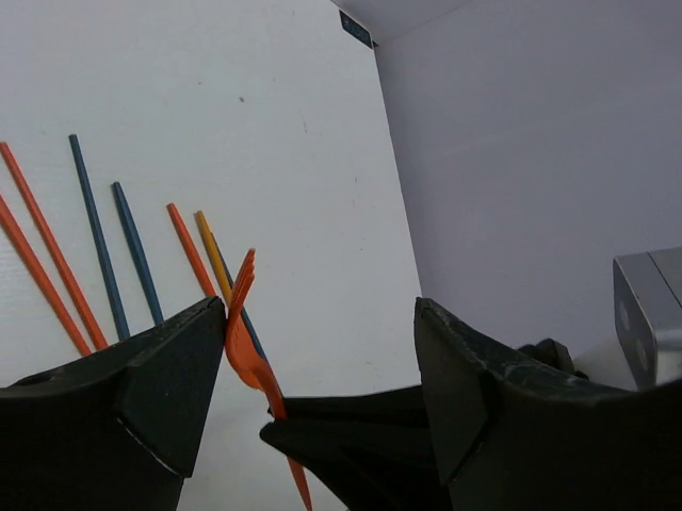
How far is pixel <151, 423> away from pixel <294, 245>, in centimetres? Just about 40.1 cm.
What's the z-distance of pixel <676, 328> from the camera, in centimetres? Depth: 11.7 cm.
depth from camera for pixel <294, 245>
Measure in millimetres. Depth: 485 mm.
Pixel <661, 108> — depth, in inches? 24.2 in, roughly.
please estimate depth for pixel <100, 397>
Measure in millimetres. Roughly 69 mm.
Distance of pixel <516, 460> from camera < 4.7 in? Yep
